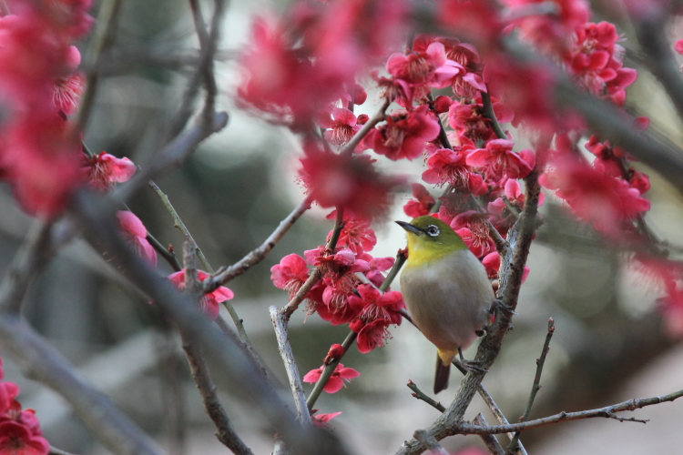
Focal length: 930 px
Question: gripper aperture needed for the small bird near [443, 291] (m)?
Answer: 0.057 m.

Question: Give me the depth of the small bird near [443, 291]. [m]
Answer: 0.603 m.

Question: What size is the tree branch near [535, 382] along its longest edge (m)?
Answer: 0.069 m.

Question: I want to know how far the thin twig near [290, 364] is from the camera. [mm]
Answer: 474 mm.

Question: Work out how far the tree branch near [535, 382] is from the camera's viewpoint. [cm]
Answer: 47.5 cm.

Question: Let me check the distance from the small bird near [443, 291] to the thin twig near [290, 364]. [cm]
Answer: 16.2 cm.

